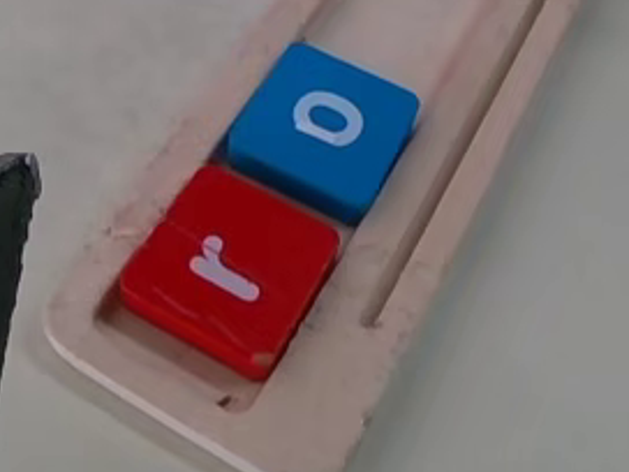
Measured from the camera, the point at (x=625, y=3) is twenty-two centimetres away.
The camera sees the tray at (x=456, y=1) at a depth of twenty-one centimetres.
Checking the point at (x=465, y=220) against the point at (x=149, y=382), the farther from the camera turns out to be the point at (x=465, y=220).
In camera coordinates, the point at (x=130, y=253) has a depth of seventeen centimetres.
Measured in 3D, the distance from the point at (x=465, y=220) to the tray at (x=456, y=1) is six centimetres.
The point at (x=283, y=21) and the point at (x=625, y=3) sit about nine centimetres from each other.
